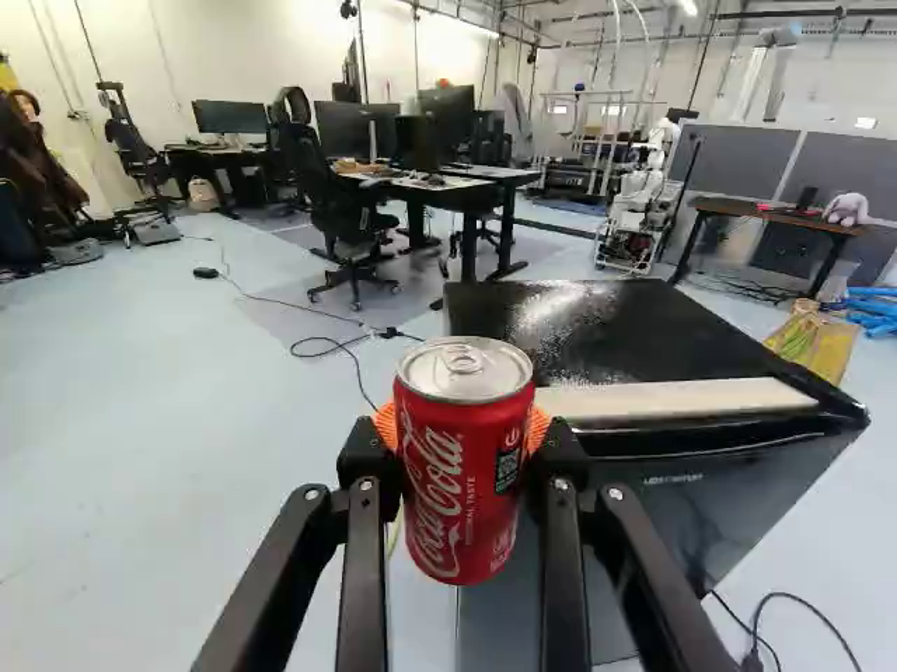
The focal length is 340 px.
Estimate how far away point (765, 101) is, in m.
2.77
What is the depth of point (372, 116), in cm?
255.9
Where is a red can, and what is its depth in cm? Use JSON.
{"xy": [471, 514], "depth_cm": 13.8}
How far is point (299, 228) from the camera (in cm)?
397.0
